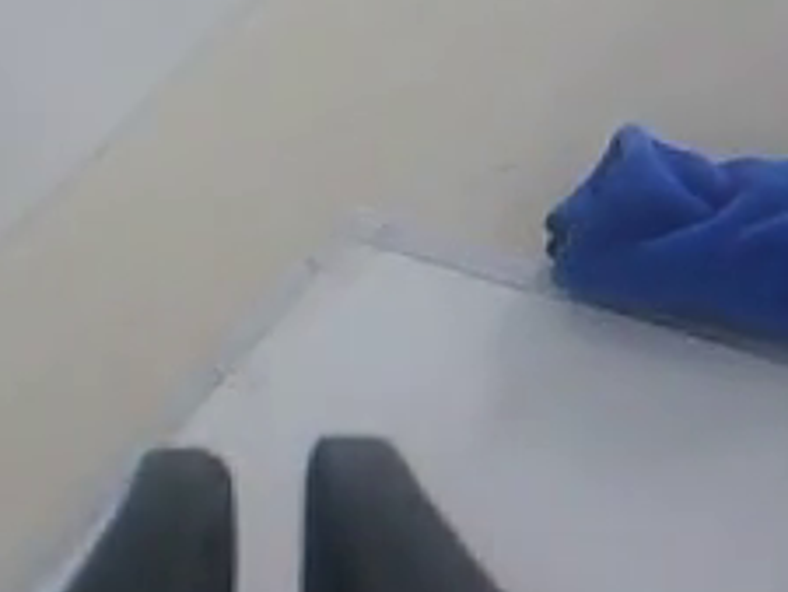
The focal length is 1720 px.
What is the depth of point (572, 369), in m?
0.648
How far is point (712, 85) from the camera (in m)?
0.742
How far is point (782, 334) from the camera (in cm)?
62.2
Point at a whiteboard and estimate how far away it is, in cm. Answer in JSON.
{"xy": [618, 502], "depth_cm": 59.4}
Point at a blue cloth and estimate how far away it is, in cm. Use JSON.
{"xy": [768, 239], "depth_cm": 61.7}
